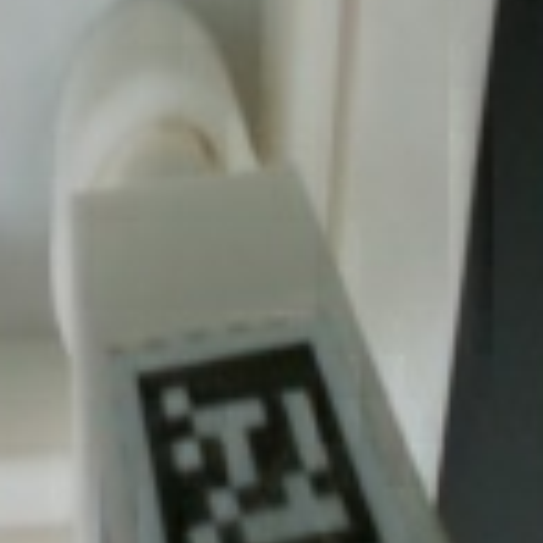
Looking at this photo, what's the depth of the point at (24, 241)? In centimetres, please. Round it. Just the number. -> 16
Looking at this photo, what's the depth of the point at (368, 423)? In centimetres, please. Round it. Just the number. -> 9
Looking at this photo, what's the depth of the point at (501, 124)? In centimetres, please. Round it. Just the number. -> 17
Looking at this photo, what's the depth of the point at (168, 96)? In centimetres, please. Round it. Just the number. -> 13
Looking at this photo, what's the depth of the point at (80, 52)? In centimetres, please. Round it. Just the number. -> 15
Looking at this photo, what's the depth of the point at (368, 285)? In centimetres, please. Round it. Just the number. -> 14
